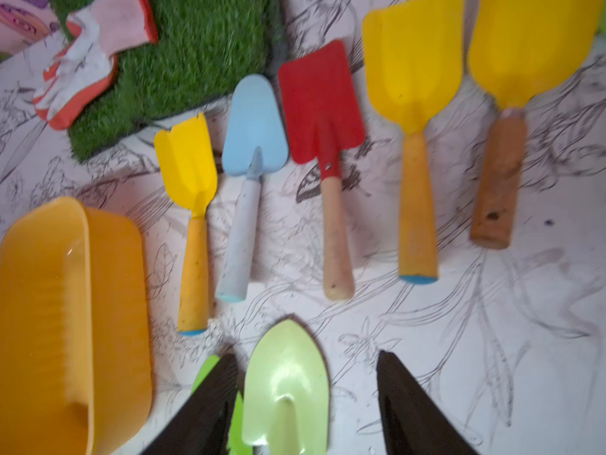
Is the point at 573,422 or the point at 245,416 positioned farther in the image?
the point at 245,416

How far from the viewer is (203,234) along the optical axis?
258 mm

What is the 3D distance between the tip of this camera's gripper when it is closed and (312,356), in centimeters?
12.7

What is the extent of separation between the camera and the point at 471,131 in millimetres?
189

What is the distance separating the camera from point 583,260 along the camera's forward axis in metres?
0.16

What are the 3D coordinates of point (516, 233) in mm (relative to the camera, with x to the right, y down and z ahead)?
(146, 4, 172)

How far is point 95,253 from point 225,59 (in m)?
0.21

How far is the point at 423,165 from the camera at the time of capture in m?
0.18

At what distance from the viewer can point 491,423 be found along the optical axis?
166 mm

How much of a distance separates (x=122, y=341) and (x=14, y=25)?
0.61m

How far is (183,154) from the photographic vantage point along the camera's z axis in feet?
0.91

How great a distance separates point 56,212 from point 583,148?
1.564ft

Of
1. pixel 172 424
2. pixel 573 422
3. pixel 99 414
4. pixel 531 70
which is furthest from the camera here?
pixel 99 414

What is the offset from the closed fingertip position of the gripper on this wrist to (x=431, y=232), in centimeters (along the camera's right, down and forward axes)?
(8.3, -4.6, 7.1)

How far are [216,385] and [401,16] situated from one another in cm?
25.3

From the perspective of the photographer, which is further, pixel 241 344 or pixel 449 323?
pixel 241 344

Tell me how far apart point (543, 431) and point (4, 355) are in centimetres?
48.7

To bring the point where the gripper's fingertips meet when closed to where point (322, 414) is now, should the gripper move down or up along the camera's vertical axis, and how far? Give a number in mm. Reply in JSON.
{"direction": "down", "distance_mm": 91}

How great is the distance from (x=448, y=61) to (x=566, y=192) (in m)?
0.12

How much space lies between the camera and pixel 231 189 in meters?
0.27

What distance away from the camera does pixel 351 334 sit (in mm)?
206

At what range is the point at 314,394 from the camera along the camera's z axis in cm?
21.1

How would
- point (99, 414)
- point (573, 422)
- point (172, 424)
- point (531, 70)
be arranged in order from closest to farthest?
point (172, 424) < point (573, 422) < point (531, 70) < point (99, 414)

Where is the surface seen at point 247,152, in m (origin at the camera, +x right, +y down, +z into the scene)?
(-0.055, -0.069, 0.252)

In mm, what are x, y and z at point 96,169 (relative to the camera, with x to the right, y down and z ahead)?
(-286, -75, 356)

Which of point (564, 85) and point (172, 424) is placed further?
point (564, 85)

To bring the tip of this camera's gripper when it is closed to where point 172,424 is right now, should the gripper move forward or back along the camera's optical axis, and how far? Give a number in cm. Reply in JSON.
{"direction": "back", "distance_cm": 3.1}
